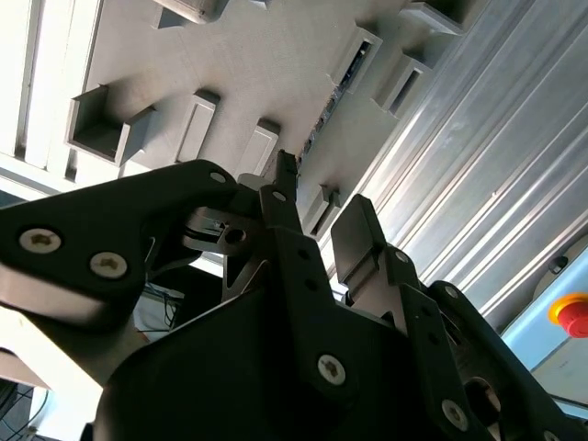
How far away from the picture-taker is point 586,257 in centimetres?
28.2

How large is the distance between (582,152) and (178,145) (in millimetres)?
304

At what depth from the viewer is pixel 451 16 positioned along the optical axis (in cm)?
20.5

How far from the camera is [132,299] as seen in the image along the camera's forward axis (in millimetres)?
67

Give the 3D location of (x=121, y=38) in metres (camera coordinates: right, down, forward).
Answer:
(-0.112, -0.118, 0.237)

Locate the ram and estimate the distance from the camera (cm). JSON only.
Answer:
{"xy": [323, 114], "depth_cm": 25.4}

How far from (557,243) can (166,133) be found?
34.0 centimetres

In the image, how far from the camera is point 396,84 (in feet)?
0.744

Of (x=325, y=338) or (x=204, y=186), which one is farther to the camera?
(x=204, y=186)

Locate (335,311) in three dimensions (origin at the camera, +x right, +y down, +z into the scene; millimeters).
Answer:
(9, 21, 80)

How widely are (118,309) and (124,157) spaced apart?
20.6cm

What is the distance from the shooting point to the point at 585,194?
0.292 m

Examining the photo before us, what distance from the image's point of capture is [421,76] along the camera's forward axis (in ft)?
0.735

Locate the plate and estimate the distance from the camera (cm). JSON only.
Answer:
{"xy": [249, 64], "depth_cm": 24.4}

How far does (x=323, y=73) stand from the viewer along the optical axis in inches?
9.65

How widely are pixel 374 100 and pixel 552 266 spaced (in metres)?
0.216

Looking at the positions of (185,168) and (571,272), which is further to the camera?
(571,272)

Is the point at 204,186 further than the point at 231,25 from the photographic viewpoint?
No

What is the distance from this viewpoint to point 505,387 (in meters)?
0.093
